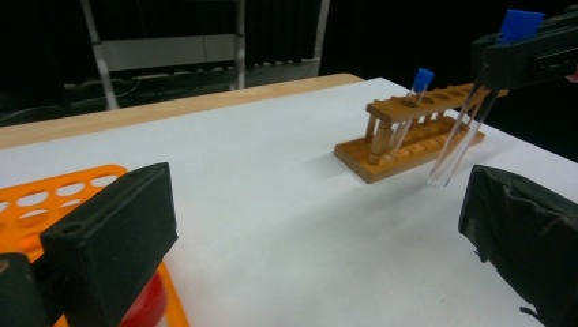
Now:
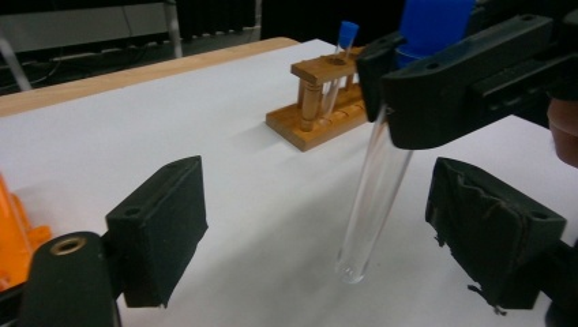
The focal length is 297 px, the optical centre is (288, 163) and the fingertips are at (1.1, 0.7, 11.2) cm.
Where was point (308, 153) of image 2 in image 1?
[373, 185]
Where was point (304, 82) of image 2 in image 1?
[376, 119]
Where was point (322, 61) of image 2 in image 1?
[396, 103]
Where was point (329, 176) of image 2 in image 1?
[393, 209]
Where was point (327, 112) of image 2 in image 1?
[394, 149]
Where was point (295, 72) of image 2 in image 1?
[369, 111]
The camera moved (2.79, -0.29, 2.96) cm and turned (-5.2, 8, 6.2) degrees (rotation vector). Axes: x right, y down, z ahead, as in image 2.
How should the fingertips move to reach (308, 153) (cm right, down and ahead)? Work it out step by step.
Match in image 1: (373, 185)
Lens distortion: small
Without the rotation = (373, 185) rotated by (5.2, -8, -6.2) degrees = (330, 151)
Disparity in x = 330 − 308 = 22 px
Pixels from centre = 330 − 288 = 42 px
Depth = (focal length × move right − pixels from centre × move ahead) / disparity = (297 × 2.79 − 42 × 2.96) / 22 = (828.63 − 124.32) / 22 = 704.31 / 22 = 32.0 cm
Right of the camera = (x − centre x) × depth / focal length = (308 − 288) × 32.0 / 297 = 2.2 cm
Down from the camera = (y − centre y) × depth / focal length = (153 − 163) × 32.0 / 297 = -1.1 cm
From the fingertips = (right, down, depth) − fingertips = (2.2, -1.1, 32.0) − (1.1, 0.7, 11.2) = (1.1, -1.8, 20.8) cm
Would the fingertips close on that exact spot? no
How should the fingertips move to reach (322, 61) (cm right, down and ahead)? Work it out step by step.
Match in image 1: (396, 103)
Lens distortion: small
Without the rotation = (396, 103) rotated by (5.2, -8, -6.2) degrees = (345, 68)
Disparity in x = 345 − 322 = 23 px
Pixels from centre = 345 − 288 = 57 px
Depth = (focal length × move right − pixels from centre × move ahead) / disparity = (297 × 2.79 − 57 × 2.96) / 23 = (828.63 − 168.72) / 23 = 659.91 / 23 = 28.7 cm
Right of the camera = (x − centre x) × depth / focal length = (322 − 288) × 28.7 / 297 = 3.3 cm
Down from the camera = (y − centre y) × depth / focal length = (61 − 163) × 28.7 / 297 = -9.9 cm
From the fingertips = (right, down, depth) − fingertips = (3.3, -9.9, 28.7) − (1.1, 0.7, 11.2) = (2.2, -10.6, 17.5) cm
Would the fingertips close on that exact spot? no
